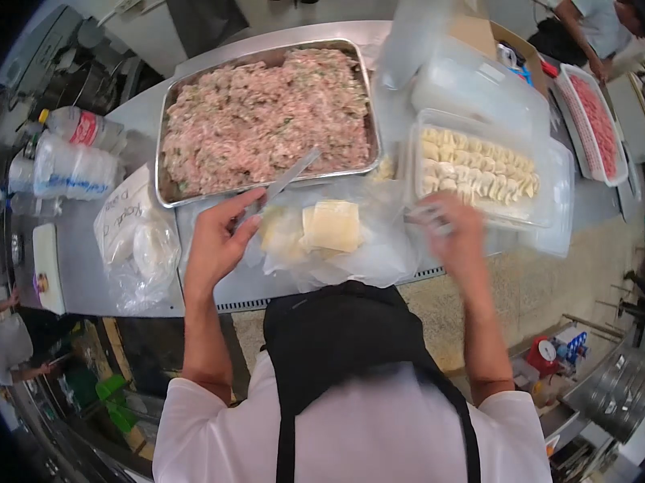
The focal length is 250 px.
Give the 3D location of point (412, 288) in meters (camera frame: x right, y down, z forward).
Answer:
(0.531, 0.278, 1.381)

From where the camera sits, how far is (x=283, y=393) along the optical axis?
0.666ft

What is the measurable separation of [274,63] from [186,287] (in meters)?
0.491

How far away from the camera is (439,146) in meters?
0.364

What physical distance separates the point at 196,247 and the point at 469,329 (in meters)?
0.381

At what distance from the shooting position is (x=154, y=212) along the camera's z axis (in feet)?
1.462

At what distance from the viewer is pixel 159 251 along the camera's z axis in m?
0.452

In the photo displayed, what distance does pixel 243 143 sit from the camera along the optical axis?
45.1cm

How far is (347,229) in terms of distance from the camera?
456 millimetres

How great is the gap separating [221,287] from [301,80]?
1.614 feet

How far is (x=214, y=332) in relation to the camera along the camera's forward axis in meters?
0.293

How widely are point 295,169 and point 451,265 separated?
23.0cm

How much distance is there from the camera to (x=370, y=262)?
0.489m

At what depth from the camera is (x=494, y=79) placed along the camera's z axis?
15.22 inches

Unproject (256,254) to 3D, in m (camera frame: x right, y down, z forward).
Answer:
(-0.135, 0.027, 0.496)

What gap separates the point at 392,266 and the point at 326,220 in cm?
15.5

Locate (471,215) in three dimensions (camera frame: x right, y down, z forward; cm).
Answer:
(17.4, -3.1, 25.0)
